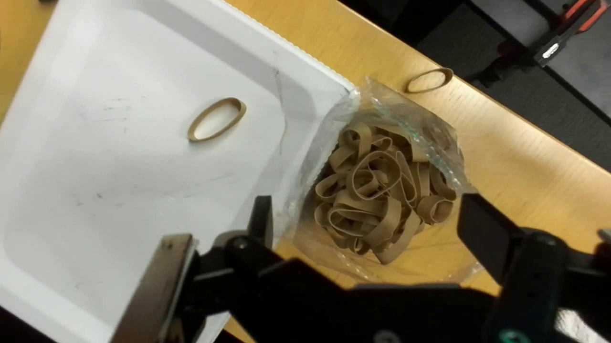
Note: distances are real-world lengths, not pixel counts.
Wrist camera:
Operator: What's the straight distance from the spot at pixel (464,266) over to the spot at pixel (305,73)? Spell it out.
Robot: twenty-two centimetres
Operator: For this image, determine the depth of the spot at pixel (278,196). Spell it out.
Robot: thirty-one centimetres
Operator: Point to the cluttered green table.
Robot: not in view
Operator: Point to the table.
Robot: (530,190)
